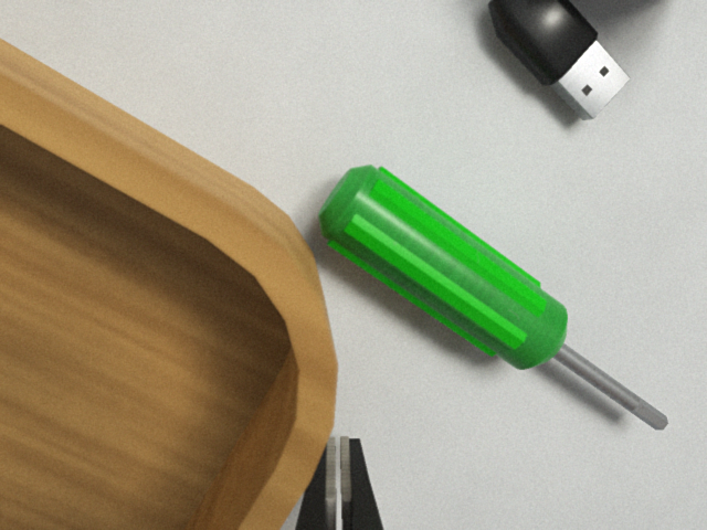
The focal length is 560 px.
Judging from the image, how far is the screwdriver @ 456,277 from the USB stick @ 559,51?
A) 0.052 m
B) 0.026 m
A

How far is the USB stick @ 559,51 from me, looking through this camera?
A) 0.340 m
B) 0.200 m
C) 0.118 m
C

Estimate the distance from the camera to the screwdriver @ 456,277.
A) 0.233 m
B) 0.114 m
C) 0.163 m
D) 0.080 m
B

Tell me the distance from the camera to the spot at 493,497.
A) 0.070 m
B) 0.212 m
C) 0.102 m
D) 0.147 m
D

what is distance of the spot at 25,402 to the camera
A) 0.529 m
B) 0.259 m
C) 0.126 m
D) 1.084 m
C

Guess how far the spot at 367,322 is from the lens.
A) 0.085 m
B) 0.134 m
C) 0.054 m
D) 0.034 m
B

